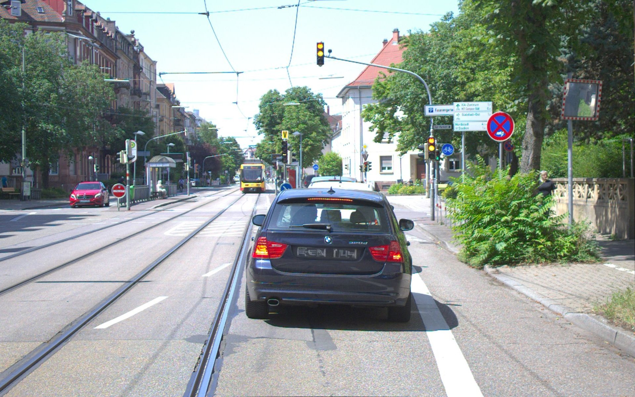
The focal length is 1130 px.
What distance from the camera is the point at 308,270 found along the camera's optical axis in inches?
445

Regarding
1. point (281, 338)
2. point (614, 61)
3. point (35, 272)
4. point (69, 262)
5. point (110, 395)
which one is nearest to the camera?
point (110, 395)

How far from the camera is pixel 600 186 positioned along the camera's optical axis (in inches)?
1160

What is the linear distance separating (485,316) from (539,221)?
7365 millimetres

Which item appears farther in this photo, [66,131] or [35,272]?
[66,131]

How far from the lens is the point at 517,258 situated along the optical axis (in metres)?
20.2

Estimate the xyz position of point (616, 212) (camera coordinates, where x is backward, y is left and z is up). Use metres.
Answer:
(-27.90, -7.41, -0.44)

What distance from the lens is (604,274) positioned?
1855cm

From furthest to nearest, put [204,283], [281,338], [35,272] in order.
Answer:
[35,272] → [204,283] → [281,338]

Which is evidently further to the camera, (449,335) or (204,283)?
(204,283)

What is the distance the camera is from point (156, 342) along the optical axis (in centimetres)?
1064

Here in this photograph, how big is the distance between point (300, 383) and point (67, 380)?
1.80m

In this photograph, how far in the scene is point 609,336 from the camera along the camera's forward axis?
11575 mm

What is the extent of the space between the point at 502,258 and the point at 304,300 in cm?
992

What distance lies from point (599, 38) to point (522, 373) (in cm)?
1722

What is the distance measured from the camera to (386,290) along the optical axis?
11164 millimetres

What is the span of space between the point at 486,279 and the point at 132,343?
9.27 metres

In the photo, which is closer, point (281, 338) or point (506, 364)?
point (506, 364)

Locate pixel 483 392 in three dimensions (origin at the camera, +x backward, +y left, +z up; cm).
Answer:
(-833, -123, -145)

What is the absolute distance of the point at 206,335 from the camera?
11011 millimetres

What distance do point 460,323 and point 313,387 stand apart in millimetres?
4584

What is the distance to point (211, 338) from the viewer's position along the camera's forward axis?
10764 mm

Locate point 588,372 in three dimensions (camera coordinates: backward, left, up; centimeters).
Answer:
(-951, -229, -148)
